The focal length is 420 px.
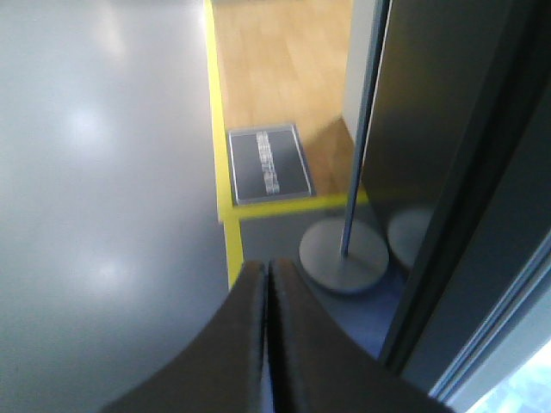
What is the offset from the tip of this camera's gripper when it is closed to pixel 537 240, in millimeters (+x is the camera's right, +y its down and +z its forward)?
(165, 0, 146)

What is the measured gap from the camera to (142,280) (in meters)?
1.348

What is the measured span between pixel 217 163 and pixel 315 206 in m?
0.438

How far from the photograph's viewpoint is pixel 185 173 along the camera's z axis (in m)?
1.644

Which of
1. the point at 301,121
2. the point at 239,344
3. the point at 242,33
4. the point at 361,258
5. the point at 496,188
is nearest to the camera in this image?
the point at 239,344

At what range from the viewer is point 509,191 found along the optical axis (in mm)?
274

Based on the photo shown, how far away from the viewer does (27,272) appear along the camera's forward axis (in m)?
1.397

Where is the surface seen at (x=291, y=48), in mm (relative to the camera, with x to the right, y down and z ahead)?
(117, -693, 2095)

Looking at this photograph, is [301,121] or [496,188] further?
[301,121]

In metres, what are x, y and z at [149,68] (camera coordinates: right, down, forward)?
(-0.583, -0.605, 2.129)

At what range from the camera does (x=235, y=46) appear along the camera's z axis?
217.2 cm

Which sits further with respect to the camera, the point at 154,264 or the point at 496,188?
the point at 154,264

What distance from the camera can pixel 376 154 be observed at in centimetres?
128.0

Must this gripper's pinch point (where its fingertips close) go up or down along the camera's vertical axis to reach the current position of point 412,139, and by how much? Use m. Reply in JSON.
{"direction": "up", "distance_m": 0.151}

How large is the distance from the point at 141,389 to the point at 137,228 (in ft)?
4.870

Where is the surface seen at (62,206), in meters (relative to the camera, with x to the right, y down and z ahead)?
(-0.746, 0.056, 1.573)

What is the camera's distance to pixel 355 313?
1.256 m

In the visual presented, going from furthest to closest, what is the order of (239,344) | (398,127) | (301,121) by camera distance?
(301,121) → (398,127) → (239,344)

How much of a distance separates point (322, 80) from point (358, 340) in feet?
3.767

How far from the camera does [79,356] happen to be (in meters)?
1.210

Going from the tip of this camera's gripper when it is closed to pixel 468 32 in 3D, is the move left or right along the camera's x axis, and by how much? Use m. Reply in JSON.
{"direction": "right", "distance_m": 0.359}

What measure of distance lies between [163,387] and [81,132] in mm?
1974

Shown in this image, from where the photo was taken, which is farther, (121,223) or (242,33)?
(242,33)

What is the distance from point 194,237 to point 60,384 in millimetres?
550

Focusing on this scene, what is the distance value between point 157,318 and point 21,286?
1.540 ft

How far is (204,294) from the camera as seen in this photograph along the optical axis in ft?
4.285

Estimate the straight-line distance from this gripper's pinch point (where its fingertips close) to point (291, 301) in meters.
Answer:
0.027
